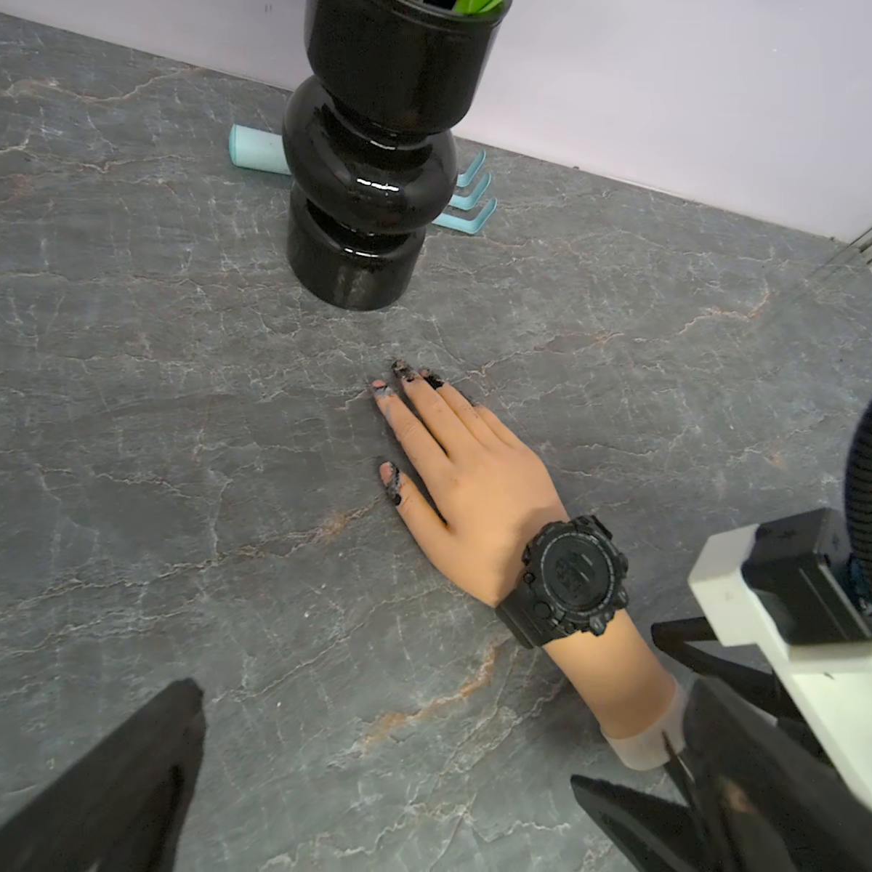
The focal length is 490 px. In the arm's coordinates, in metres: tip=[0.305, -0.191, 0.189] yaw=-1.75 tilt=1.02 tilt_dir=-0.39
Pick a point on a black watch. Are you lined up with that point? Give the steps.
Black watch: pixel (572, 578)
Spot straight below the gripper: (317, 717)
Gap right in the picture ≈ 0.112 m
Gap up in the picture ≈ 0.057 m
Picture right, in the arm's axes = (cos(yaw), sin(yaw)) = (cos(-1.75), sin(-1.75)) = (-0.178, -0.984)
Picture up, in the arm's axes = (-sin(yaw), cos(yaw)) = (0.984, -0.178)
Move = gap right · picture right + gap up · picture up = 0.112 · (-0.178, -0.984) + 0.057 · (0.984, -0.178) = (0.036, -0.120) m
Target = tip + move = (0.305, -0.191) + (0.036, -0.120) = (0.341, -0.311) m
Distance to move = √(0.036² + (-0.120)²) = 0.125 m
Lined up (within 0.02 m)? 0.125 ≥ 0.02, so no
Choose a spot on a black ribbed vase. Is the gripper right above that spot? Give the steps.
Black ribbed vase: pixel (370, 175)
Spot straight below the gripper: (317, 717)
Gap right in the picture ≈ -0.013 m (as if seen from straight overhead; perspective puts the point's pixel right of the landing spot)
Gap up in the picture ≈ 0.240 m
Picture right, in the arm's axes = (cos(yaw), sin(yaw)) = (cos(-1.75), sin(-1.75)) = (-0.178, -0.984)
Picture up, in the arm's axes = (-sin(yaw), cos(yaw)) = (0.984, -0.178)
Move = gap right · picture right + gap up · picture up = -0.013 · (-0.178, -0.984) + 0.240 · (0.984, -0.178) = (0.238, -0.030) m
Target = tip + move = (0.305, -0.191) + (0.238, -0.030) = (0.543, -0.221) m
Distance to move = √(0.238² + (-0.030)²) = 0.240 m
Lined up (within 0.02 m)? 0.240 ≥ 0.02, so no
